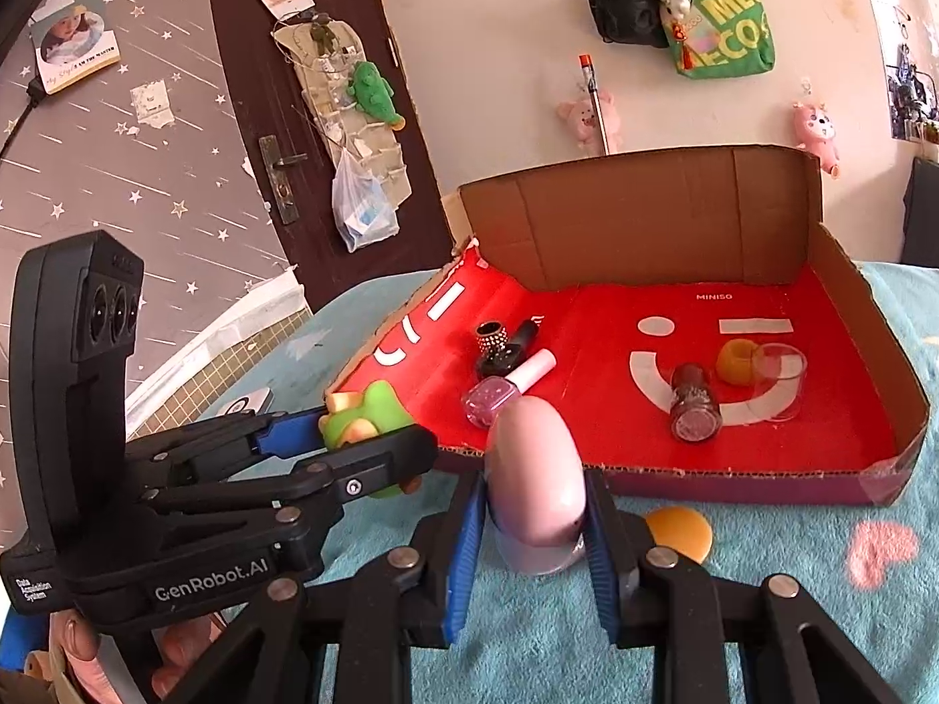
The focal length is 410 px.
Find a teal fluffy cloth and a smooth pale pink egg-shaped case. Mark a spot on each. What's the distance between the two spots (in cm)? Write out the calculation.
Teal fluffy cloth: pixel (534, 695), depth ~ 13.9 cm
Smooth pale pink egg-shaped case: pixel (534, 472), depth ~ 10.2 cm
Offset across the image ~ 11.5 cm
Depth offset = 13.9 - 10.2 = 3.7 cm
Distance = sqrt(offset across the image**2 + depth offset**2) = sqrt(11.5**2 + 3.7**2) = 12.1 cm
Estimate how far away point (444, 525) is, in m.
0.092
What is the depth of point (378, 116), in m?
1.073
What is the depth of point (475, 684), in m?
0.148
